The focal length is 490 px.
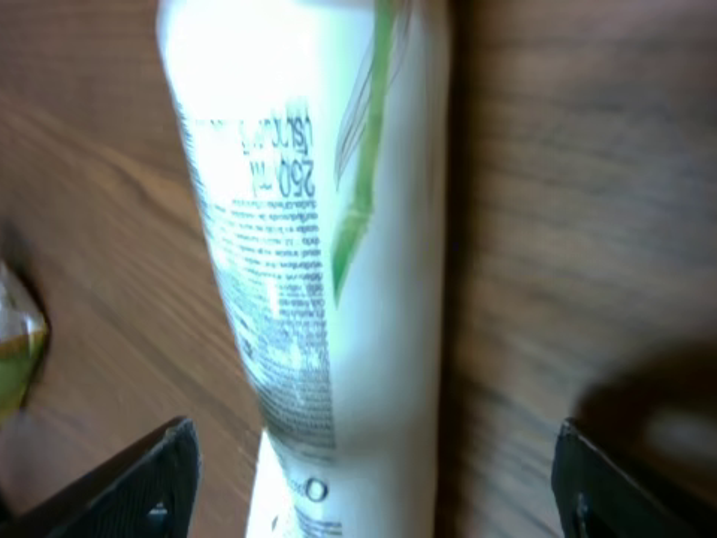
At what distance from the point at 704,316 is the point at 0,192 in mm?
330

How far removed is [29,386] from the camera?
31.6cm

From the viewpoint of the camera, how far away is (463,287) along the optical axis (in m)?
0.10

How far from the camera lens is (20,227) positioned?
0.27 meters

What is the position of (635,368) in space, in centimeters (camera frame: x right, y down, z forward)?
(5.1, 1.8, 8.6)

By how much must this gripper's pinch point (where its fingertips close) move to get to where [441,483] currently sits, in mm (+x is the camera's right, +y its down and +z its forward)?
(18, 19, 26)

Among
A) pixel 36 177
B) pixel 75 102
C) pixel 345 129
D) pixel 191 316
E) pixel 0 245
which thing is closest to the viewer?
pixel 345 129

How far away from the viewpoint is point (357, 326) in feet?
0.27

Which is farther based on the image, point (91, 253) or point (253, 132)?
point (91, 253)

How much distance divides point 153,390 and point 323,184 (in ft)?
0.56

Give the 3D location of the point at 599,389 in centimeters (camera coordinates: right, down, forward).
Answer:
(4.6, 2.3, 9.1)

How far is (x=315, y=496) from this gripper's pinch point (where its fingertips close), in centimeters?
1.6

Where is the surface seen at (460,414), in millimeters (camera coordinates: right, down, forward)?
(24, 34, 113)

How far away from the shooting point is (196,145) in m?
0.08

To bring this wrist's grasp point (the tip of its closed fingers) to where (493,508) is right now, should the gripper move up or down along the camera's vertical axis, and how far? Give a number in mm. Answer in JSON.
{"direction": "down", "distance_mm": 22}

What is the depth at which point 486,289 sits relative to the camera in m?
0.10

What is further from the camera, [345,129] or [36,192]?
[36,192]

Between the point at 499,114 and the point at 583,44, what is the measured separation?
1.8 centimetres

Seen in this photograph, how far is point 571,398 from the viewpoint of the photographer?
9.5 cm

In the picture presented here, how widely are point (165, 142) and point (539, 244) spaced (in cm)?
12.9

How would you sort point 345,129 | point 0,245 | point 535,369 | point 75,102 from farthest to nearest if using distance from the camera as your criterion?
point 0,245 > point 75,102 > point 535,369 > point 345,129

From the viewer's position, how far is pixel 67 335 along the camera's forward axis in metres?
0.26

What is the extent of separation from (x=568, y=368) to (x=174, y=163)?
13.6cm

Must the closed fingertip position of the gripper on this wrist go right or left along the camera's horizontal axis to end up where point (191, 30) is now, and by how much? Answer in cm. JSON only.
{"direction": "left", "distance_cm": 2.7}

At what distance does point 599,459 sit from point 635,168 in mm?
48

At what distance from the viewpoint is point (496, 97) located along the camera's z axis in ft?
0.30

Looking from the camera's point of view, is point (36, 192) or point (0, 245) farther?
point (0, 245)
